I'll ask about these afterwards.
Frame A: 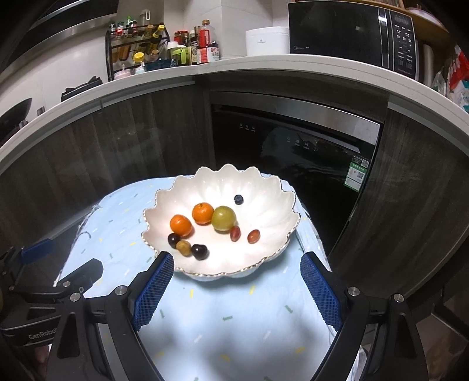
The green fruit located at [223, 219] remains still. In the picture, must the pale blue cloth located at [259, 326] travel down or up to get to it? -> up
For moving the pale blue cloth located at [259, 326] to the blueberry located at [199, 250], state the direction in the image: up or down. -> up
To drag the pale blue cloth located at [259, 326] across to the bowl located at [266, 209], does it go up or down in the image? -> up
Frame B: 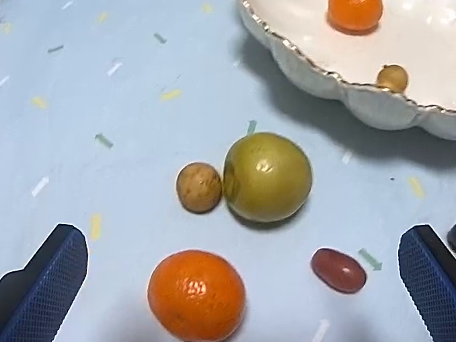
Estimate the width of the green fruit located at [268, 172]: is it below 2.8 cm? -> no
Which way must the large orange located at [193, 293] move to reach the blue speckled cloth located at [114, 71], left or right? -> left
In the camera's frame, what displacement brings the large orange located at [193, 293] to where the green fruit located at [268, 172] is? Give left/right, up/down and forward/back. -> 3.3 cm right, 4.6 cm up, 3.8 cm forward
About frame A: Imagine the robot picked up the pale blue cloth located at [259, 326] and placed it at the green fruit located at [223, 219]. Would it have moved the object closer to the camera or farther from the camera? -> farther
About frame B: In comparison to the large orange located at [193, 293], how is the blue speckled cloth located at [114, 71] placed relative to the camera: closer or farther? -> farther
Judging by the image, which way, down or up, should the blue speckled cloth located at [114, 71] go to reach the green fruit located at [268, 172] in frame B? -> down
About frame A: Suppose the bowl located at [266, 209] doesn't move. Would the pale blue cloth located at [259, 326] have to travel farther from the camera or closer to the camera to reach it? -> farther
